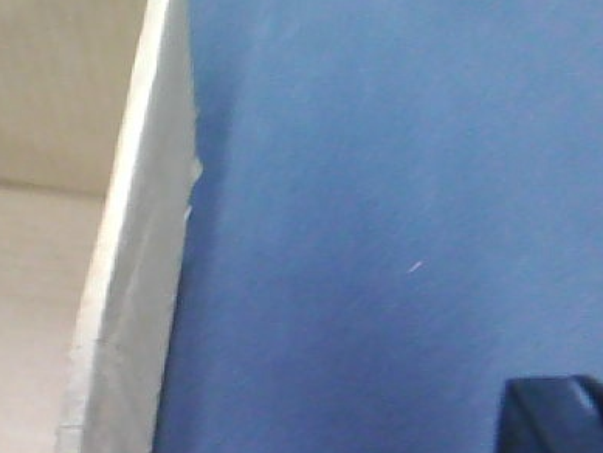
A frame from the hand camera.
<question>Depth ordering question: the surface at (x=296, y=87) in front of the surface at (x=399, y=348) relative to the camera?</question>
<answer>No.</answer>
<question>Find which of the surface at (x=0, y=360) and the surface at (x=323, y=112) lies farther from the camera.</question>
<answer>The surface at (x=323, y=112).</answer>
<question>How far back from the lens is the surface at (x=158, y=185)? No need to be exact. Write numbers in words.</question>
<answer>Ten inches.</answer>
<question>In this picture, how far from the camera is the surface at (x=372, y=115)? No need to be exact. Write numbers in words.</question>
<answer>Eighteen inches.</answer>
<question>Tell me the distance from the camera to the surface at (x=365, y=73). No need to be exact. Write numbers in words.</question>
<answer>Eighteen inches.</answer>
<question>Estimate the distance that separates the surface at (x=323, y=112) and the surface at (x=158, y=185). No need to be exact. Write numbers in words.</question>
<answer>Eight inches.</answer>
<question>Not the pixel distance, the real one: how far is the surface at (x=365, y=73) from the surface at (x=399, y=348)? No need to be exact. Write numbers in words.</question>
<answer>Seven inches.</answer>
